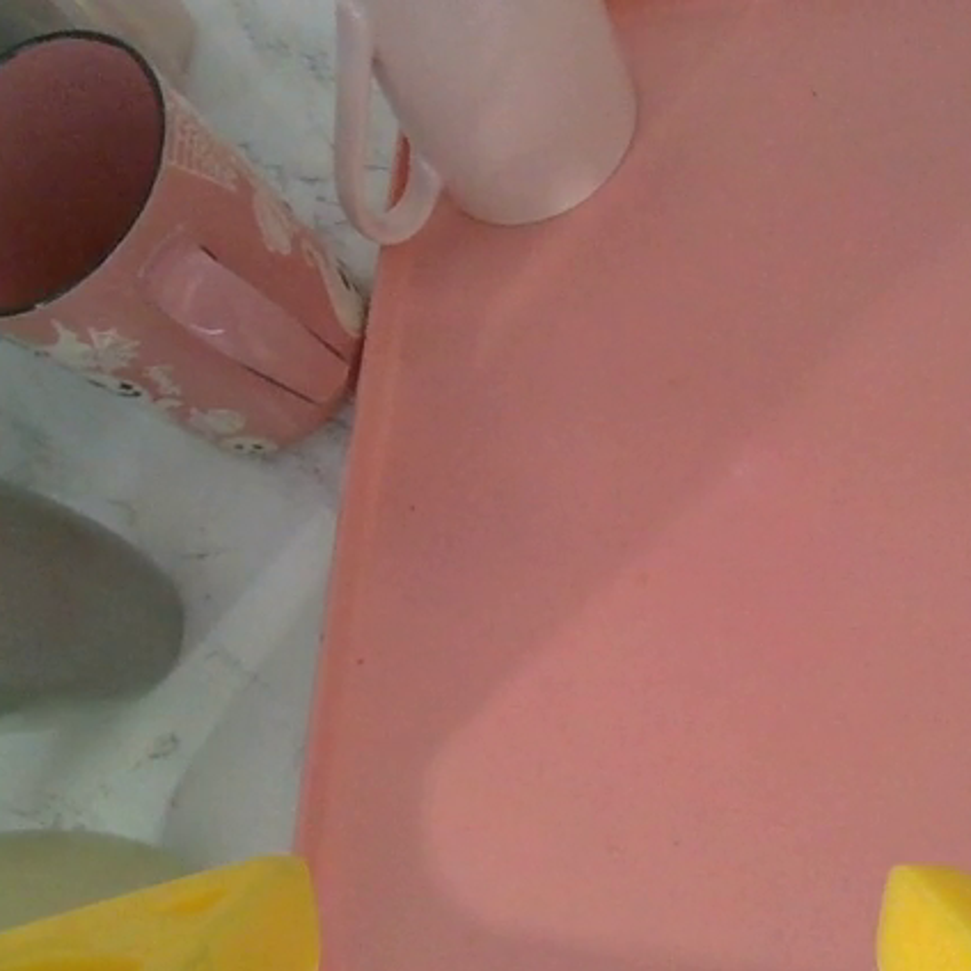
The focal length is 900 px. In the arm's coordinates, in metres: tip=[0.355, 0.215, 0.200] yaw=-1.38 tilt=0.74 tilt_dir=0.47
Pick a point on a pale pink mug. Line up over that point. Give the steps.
Pale pink mug: at (81, 218)
Spot straight below the gripper: (755, 846)
Error right in the image ≈ -0.200 m
Error up in the image ≈ 0.194 m
Image right, in the arm's axes = (cos(yaw), sin(yaw)) = (cos(-1.38), sin(-1.38)) = (0.190, -0.982)
Image up, in the arm's axes = (-sin(yaw), cos(yaw)) = (0.982, 0.190)
Move = error right × image right + error up × image up = -0.200 × (0.190, -0.982) + 0.194 × (0.982, 0.190) = (0.153, 0.233) m
New position = tip + move = (0.355, 0.215) + (0.153, 0.233) = (0.508, 0.448) m
Length of the move = √(0.153² + 0.233²) = 0.279 m
Lined up before the move (within 0.02 m)? 0.279 ≥ 0.02, so no
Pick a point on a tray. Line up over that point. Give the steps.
Tray: at (784, 562)
Spot straight below the gripper: (755, 846)
Error right in the image ≈ 0.013 m
Error up in the image ≈ 0.085 m
Image right, in the arm's axes = (cos(yaw), sin(yaw)) = (cos(-1.38), sin(-1.38)) = (0.190, -0.982)
Image up, in the arm's axes = (-sin(yaw), cos(yaw)) = (0.982, 0.190)
Move = error right × image right + error up × image up = 0.013 × (0.190, -0.982) + 0.085 × (0.982, 0.190) = (0.086, 0.003) m
New position = tip + move = (0.355, 0.215) + (0.086, 0.003) = (0.441, 0.218) m
Length of the move = √(0.086² + 0.003²) = 0.086 m
Lined up before the move (within 0.02 m)? 0.086 ≥ 0.02, so no
